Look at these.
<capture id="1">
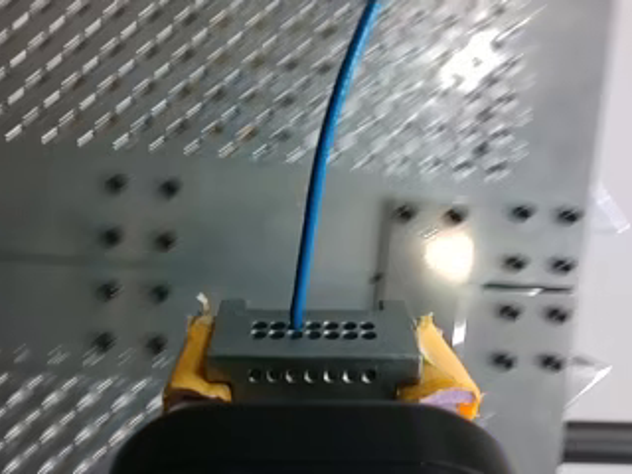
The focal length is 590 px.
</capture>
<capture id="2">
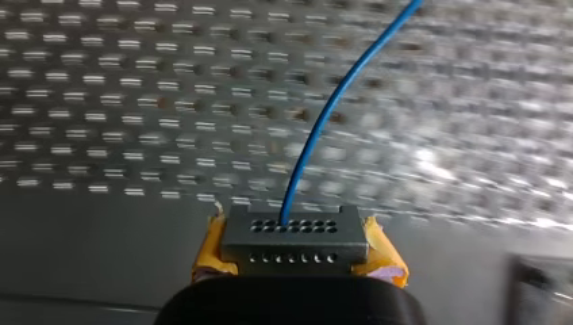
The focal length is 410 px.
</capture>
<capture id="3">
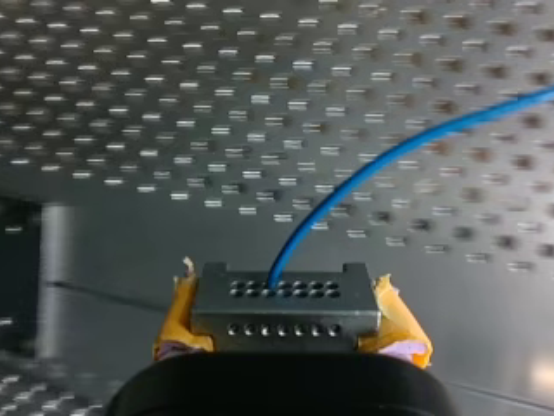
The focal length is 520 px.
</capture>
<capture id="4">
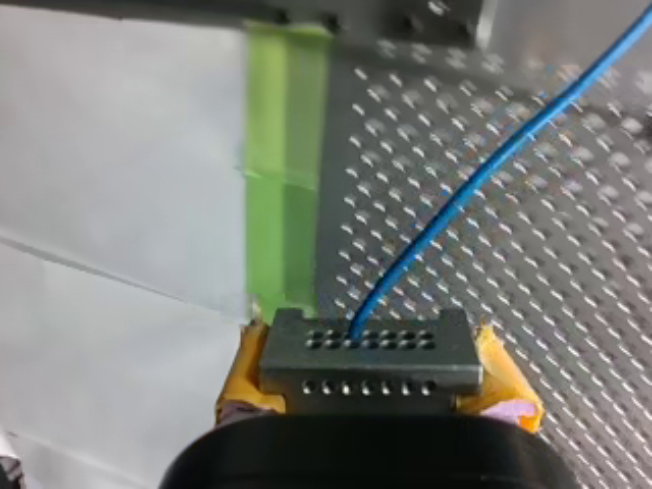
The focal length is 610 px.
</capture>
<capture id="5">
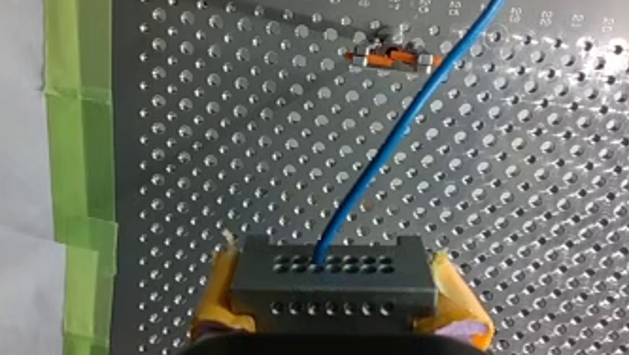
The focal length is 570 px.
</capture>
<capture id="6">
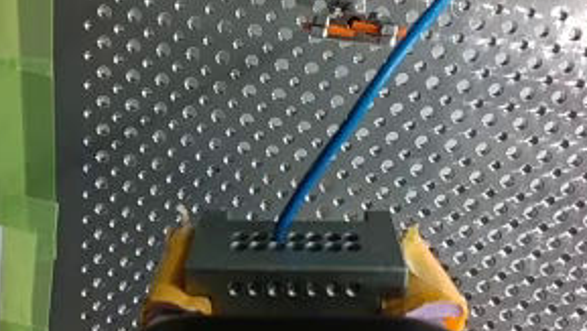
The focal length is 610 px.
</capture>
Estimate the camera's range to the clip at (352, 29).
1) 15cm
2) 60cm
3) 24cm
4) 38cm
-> 3
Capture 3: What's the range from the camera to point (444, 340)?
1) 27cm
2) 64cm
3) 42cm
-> 1
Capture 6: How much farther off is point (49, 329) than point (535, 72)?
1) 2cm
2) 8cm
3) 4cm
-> 2
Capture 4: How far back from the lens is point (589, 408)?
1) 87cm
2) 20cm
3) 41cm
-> 3
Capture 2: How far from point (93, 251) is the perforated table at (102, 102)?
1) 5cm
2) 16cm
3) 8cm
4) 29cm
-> 3
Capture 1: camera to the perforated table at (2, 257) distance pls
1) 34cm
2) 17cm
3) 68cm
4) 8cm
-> 1
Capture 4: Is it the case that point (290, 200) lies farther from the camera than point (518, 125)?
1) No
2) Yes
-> 2
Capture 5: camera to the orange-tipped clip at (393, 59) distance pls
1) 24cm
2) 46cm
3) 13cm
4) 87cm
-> 1
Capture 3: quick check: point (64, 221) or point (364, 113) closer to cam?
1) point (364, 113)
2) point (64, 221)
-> 1
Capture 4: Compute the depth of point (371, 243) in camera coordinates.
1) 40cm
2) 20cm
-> 1
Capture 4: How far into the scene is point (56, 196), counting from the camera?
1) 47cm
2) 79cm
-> 1
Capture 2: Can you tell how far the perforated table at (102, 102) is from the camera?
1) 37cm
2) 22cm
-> 2
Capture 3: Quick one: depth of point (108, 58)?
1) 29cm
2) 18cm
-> 1
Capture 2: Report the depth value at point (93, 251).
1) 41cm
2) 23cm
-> 2
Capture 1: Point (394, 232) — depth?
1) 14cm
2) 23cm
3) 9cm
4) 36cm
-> 4
